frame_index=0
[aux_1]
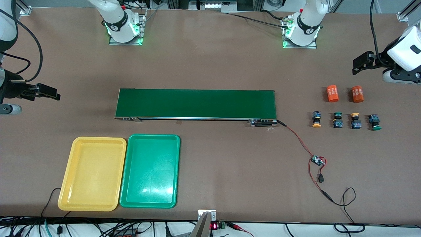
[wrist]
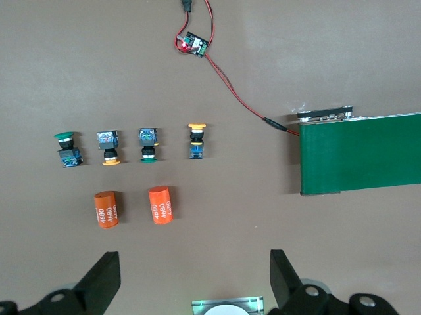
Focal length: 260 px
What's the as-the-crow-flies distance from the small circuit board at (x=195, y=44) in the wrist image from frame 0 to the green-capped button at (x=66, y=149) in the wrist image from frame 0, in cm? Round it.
37 cm
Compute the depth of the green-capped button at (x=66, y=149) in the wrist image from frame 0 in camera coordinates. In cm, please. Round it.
58 cm
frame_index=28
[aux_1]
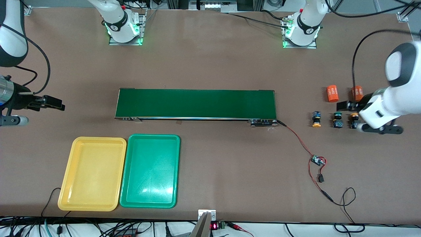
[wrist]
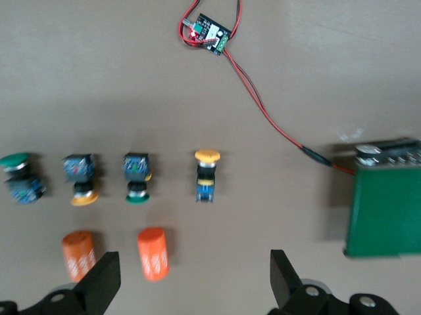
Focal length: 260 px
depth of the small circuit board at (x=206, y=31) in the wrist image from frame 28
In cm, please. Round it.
34 cm
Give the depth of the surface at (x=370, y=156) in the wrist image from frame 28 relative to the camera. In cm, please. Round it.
34 cm
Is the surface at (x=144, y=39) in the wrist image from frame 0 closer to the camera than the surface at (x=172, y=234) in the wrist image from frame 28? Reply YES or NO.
NO
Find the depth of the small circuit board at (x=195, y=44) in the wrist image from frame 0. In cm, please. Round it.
53 cm
